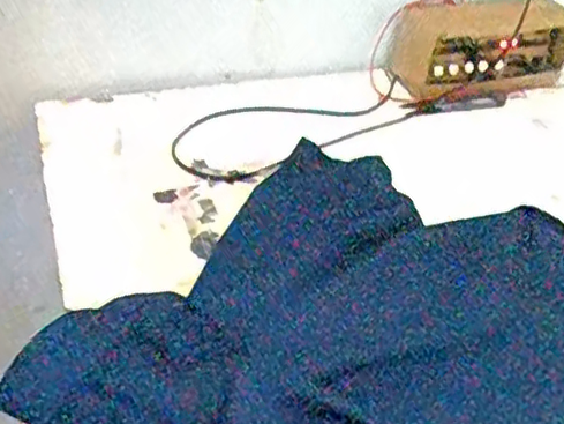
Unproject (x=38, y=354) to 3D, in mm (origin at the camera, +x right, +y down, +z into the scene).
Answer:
(-146, 85, 435)

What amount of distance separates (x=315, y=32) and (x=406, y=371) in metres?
0.44

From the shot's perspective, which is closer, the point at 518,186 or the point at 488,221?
the point at 488,221

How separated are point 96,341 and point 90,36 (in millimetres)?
311

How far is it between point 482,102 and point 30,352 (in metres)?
0.51

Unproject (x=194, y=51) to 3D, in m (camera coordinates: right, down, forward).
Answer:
(-0.090, -0.165, 0.743)

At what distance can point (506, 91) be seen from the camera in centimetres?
75.1

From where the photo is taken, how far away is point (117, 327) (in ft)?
1.47

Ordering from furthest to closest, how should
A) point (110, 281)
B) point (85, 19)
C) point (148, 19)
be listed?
point (148, 19)
point (85, 19)
point (110, 281)

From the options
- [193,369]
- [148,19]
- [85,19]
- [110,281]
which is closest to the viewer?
[193,369]

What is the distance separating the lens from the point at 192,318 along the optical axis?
464mm

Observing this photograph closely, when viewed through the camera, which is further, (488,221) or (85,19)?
(85,19)

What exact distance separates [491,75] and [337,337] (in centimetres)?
40.8

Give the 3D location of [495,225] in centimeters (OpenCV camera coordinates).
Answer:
(15.9, 1.0, 53.3)

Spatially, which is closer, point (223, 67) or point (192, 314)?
point (192, 314)

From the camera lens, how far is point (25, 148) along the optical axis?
1.985 feet

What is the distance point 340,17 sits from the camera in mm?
771

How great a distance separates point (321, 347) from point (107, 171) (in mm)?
253

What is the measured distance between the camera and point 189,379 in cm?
43.1

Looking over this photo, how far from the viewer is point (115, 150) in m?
0.63

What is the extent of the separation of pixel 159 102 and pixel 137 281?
0.772 feet

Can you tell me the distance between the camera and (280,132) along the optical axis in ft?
2.17

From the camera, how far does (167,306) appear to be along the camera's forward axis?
473 millimetres
